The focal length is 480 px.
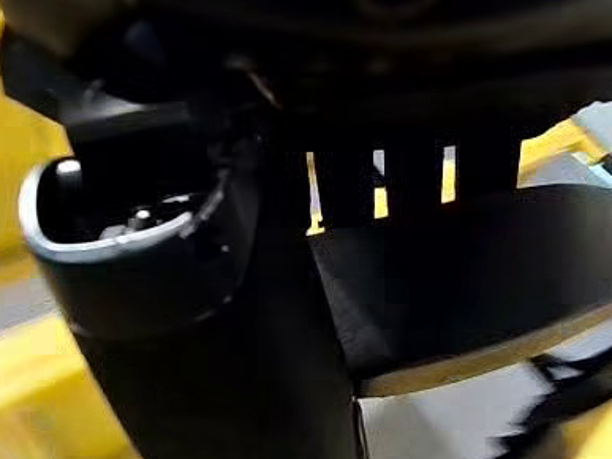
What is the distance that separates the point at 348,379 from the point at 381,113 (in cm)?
4.2

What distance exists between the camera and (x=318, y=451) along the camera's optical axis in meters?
0.071

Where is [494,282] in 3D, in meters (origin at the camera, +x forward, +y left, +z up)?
(0.083, -0.034, -0.010)

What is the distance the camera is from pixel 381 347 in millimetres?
82

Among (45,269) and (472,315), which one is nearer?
(45,269)

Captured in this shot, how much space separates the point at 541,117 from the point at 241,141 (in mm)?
48

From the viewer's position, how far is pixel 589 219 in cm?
9.2

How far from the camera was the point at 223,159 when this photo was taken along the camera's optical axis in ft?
0.189

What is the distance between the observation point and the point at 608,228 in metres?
0.093

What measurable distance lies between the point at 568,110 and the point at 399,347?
47mm

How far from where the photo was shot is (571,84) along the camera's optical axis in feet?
0.207

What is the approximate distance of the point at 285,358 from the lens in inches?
2.47

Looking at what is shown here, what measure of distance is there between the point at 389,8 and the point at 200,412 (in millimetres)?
55

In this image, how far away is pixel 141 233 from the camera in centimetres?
5.3

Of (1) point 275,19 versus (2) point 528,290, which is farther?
(2) point 528,290

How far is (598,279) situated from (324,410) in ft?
0.198

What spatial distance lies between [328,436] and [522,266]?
0.047m

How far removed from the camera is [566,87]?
0.064 meters

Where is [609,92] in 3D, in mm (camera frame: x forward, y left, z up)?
(68, -45, 20)

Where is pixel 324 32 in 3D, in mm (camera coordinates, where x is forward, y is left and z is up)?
(55, -2, 22)

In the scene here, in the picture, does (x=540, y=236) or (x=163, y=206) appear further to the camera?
(x=540, y=236)
